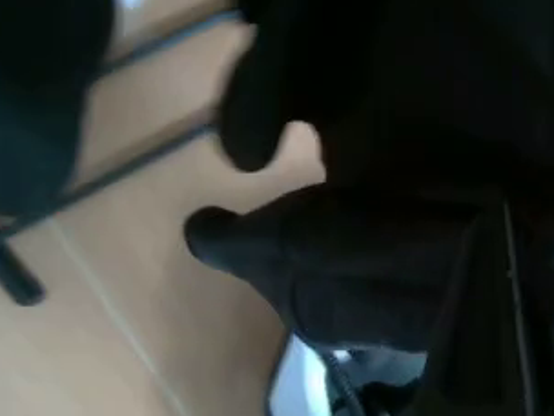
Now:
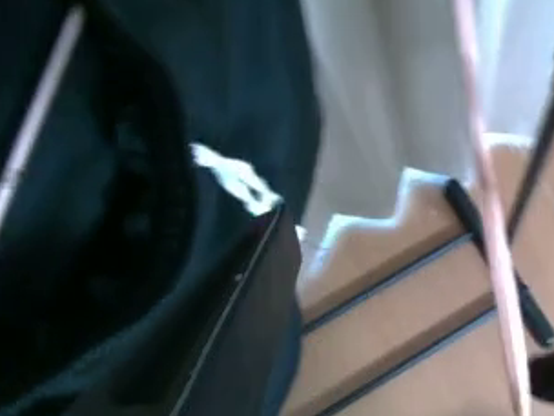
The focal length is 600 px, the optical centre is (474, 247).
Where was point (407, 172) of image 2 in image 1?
out of view
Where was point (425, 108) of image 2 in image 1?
out of view
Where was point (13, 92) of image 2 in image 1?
out of view
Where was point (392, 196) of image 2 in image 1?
out of view
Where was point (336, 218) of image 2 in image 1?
out of view
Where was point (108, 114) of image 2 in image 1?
out of view
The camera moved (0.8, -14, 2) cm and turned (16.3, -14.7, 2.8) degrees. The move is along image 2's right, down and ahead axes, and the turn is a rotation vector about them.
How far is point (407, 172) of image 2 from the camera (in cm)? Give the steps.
Same point in image 1: out of view, so can't triangulate
Estimated depth ≈ 126.4 cm
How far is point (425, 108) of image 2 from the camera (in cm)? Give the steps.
Same point in image 1: out of view, so can't triangulate
Estimated depth ≈ 97.6 cm
